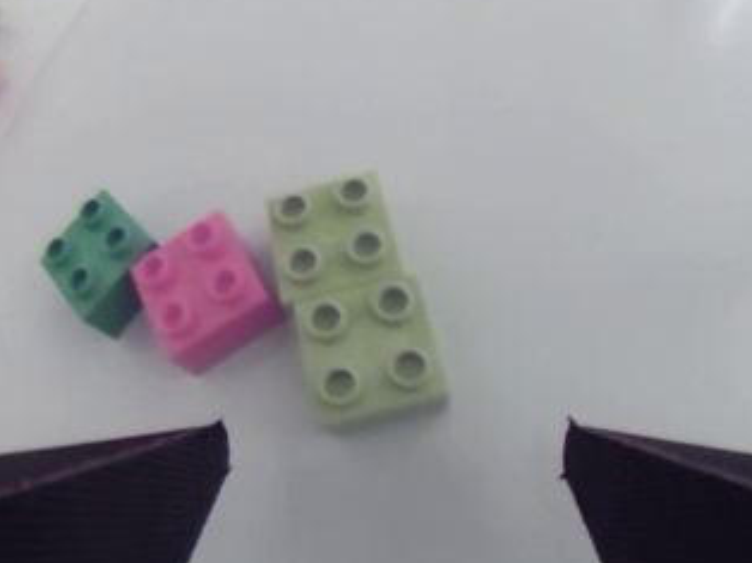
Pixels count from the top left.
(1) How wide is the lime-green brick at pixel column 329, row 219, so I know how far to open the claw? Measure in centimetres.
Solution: 3.0 centimetres.
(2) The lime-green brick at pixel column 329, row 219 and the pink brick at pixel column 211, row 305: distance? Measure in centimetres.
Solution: 3.7 centimetres.
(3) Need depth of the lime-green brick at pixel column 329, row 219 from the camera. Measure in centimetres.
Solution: 13.7 centimetres.
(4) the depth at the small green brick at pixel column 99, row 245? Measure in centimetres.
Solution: 14.1 centimetres.
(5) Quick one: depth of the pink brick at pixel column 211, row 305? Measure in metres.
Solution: 0.132 metres.
